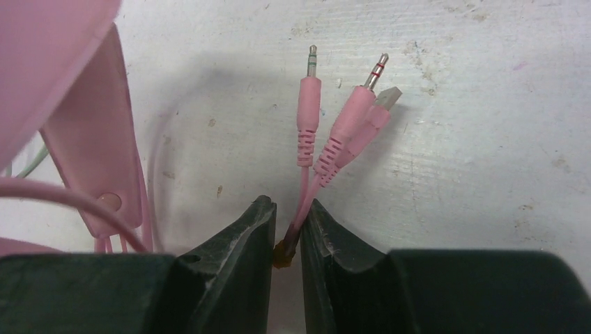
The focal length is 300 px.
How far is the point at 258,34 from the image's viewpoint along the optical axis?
0.595 feet

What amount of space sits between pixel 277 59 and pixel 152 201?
0.121 meters

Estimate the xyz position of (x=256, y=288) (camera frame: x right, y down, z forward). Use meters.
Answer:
(-0.012, 0.038, 0.093)

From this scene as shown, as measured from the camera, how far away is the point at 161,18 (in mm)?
220

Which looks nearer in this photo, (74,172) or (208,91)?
(74,172)

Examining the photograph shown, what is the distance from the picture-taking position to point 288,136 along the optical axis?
16.3cm

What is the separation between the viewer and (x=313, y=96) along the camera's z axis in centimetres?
11.6

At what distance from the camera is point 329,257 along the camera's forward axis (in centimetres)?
7.6

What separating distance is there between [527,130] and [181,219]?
18.2 cm

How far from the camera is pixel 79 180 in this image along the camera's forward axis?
0.139 metres

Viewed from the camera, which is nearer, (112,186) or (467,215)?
(467,215)

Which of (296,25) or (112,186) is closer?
(112,186)

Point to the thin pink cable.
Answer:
[301,198]

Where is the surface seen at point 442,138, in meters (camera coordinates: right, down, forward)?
(0.066, -0.012, 0.132)

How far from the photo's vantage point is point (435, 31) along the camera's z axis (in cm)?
14.0

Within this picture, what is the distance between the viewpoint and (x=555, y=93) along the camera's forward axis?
4.63 inches

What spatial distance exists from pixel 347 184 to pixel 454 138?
5.1 centimetres

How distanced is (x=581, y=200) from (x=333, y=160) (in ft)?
0.302
